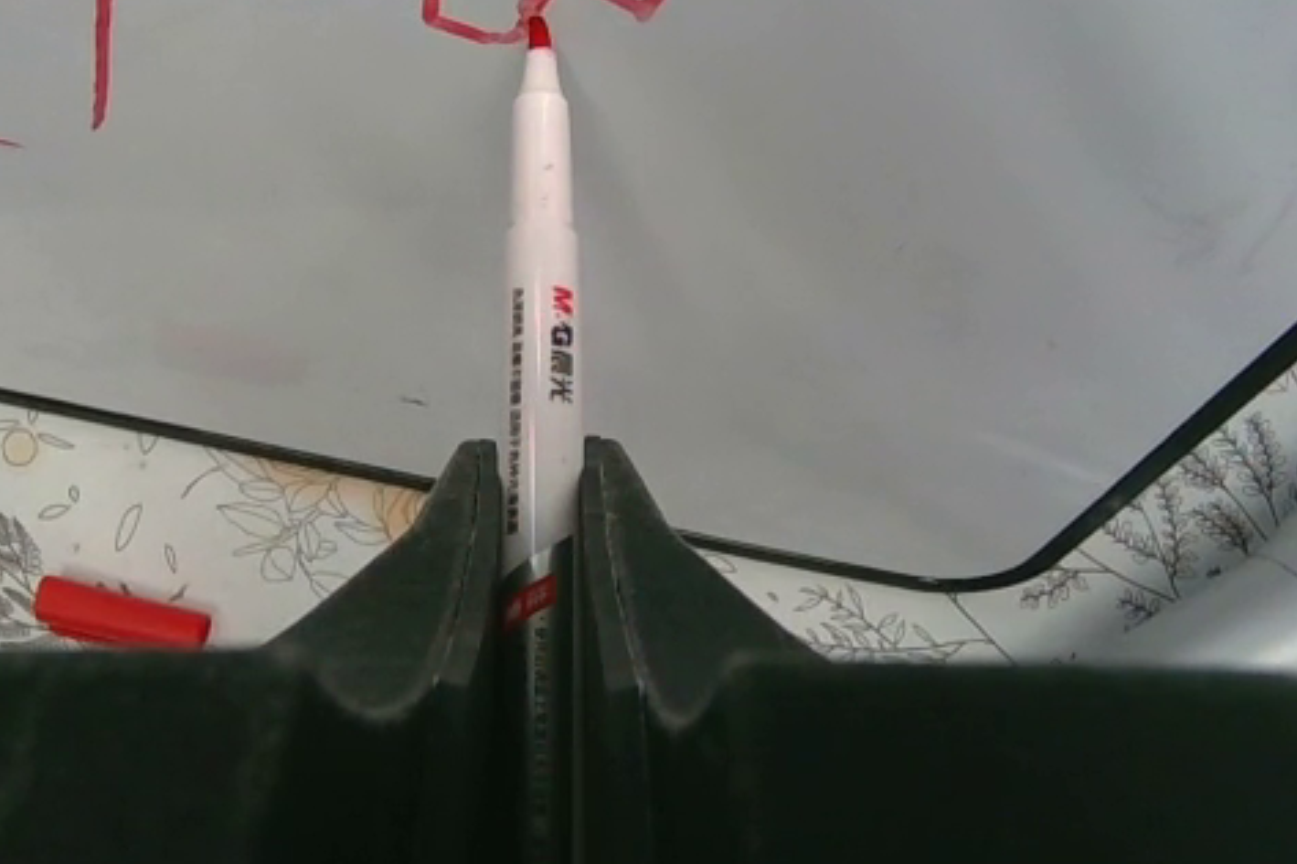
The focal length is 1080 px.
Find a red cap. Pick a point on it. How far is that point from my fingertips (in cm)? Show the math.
Where the fingertips would meet: pixel (547, 463), depth ≈ 14.9 cm
Red cap: pixel (78, 613), depth ≈ 26.4 cm
Forward = object depth - fingertip depth = 26.4 - 14.9 = 11.5 cm
Right of the fingertips ≈ -11.7 cm
Down from the fingertips ≈ 5.2 cm
Total distance = sqrt(forward^2 + right^2 + down^2) = sqrt(11.5^2 + (-11.7)^2 + 5.2^2) = 17.2 cm
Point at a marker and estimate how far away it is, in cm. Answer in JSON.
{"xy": [541, 421], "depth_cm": 12.4}
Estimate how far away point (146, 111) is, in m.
0.189
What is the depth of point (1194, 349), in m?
0.196
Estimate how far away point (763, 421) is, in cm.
23.6
